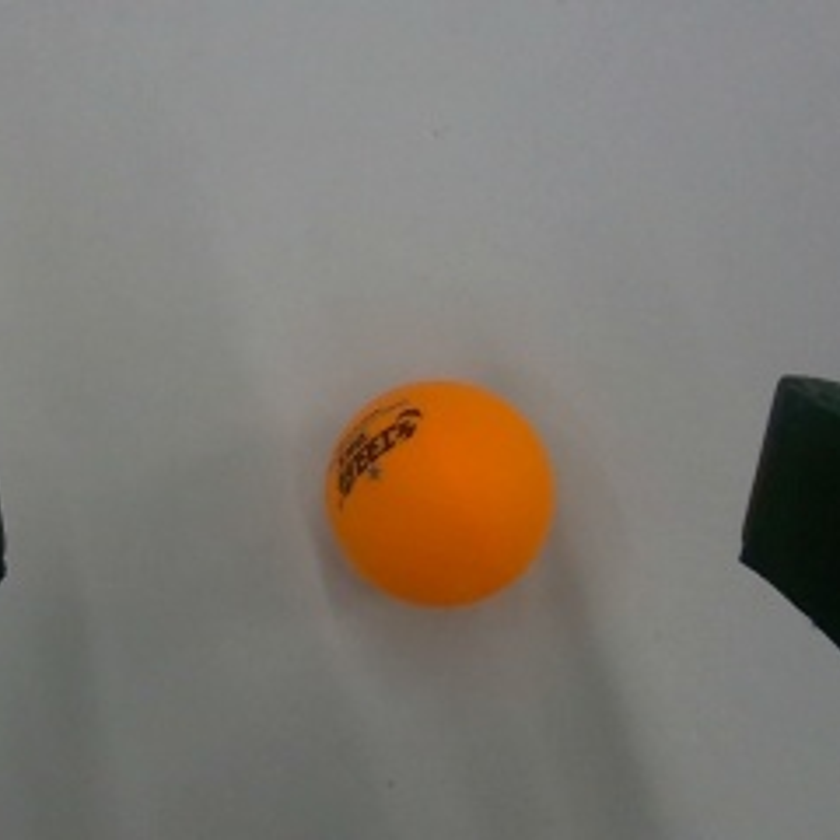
> teleop here, will the small orange ball fit between the pads at 53 millimetres open?
A. Yes
B. No
A
> Distance of the small orange ball from the lens?
A. 56 millimetres
B. 121 millimetres
B
